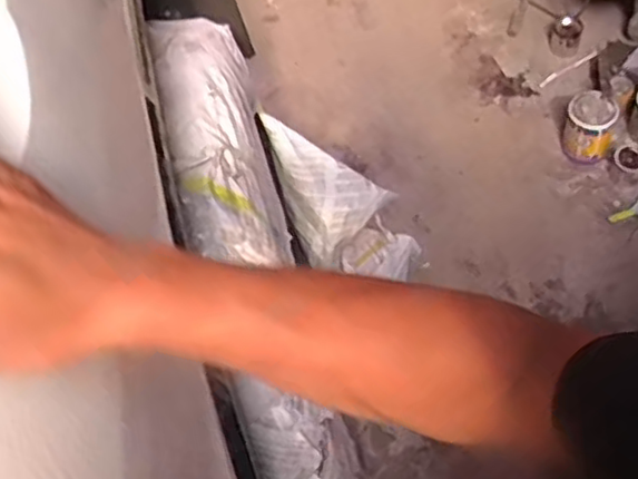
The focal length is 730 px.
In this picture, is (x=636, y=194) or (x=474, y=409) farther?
(x=636, y=194)

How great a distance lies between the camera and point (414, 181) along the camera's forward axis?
5.998ft

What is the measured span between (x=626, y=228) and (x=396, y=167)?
0.579 meters

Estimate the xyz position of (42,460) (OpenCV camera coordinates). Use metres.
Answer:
(-0.122, 0.099, 0.332)

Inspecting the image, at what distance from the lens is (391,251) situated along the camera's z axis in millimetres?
1679

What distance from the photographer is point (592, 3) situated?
2016mm

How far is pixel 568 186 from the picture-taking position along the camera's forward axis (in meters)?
1.815

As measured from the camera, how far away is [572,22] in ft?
6.728

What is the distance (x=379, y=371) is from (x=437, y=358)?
1.22 inches

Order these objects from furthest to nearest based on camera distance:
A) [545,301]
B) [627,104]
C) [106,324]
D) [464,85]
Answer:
[464,85] > [627,104] > [545,301] > [106,324]

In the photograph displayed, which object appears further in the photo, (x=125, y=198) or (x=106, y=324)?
(x=125, y=198)

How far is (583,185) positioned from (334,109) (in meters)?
0.673

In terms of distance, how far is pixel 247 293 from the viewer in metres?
0.345

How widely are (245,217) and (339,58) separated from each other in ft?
4.081

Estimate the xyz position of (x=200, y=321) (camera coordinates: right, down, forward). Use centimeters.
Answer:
(-5.3, 3.7, 33.4)

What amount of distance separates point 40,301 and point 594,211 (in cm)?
166.5

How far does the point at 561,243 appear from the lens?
1.700m

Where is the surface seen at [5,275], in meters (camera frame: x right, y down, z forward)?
(-0.119, 0.014, 0.291)

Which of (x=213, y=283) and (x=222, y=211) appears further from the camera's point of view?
(x=222, y=211)

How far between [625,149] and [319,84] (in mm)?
815

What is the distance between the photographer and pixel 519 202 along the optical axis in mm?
1798

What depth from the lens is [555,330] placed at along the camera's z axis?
1.307ft

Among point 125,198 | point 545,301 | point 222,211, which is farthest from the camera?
point 545,301
